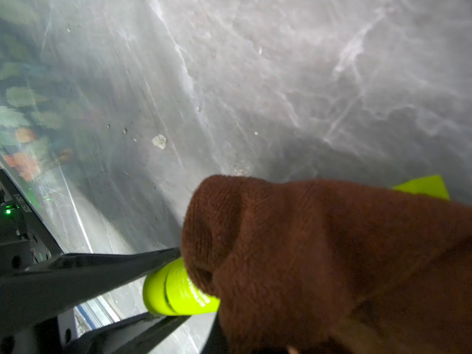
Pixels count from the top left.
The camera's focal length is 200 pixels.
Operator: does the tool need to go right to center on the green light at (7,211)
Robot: No.
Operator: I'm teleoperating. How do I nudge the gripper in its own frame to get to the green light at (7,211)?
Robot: Left: 344 mm; down: 98 mm; forward: 179 mm.
